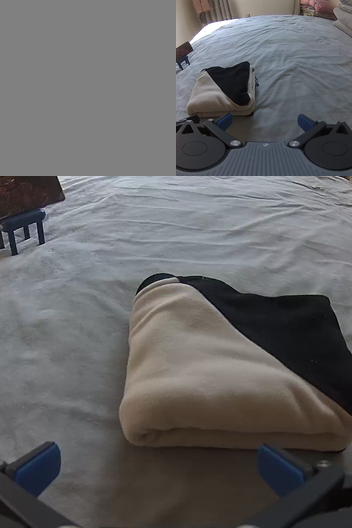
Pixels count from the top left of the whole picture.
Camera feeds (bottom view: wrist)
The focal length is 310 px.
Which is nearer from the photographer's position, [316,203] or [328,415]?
[328,415]

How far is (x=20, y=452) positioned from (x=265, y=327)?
0.23m

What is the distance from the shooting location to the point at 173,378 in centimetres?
19.9

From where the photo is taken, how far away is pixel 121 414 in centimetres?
20.1

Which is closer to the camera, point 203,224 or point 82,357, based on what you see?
point 82,357

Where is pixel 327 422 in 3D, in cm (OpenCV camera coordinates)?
(10.6, 4.8, 19.0)

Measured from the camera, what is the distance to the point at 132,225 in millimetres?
458

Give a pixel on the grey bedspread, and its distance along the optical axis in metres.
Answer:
(203,220), 0.490 metres

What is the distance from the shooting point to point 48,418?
223mm

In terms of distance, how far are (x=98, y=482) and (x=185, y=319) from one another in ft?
0.46

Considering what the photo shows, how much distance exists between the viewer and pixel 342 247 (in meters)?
0.49

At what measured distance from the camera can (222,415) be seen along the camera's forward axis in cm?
19.2

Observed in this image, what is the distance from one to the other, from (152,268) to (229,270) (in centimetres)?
9.9

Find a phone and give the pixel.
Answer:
(12, 194)

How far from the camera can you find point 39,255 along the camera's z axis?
1.273ft

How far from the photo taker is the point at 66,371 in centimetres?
25.6

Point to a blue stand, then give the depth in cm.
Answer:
(24, 219), 38.3 cm

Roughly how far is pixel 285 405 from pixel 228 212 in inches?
17.65

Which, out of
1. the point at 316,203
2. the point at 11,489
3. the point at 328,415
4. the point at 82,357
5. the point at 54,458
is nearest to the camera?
the point at 11,489

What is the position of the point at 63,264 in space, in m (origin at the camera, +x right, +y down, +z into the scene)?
(-0.146, -0.117, 0.373)
